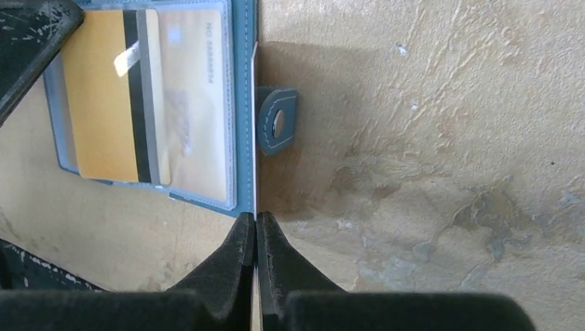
1. How far is the spot at (229, 169) from me, looking through this camera?
A: 18.6 cm
B: 9.5 cm
A
2. What's the distance to the spot at (18, 18) from the camera position?
A: 39.3 cm
B: 11.5 cm
C: 26.1 cm
D: 17.3 cm
D
3. Could you estimate how far the spot at (195, 167) is from the camera?
A: 19.4 cm
B: 27.8 cm
A
4. Out of the spot at (399, 182) and the spot at (134, 25), which is closer in?
A: the spot at (134, 25)
B: the spot at (399, 182)
B
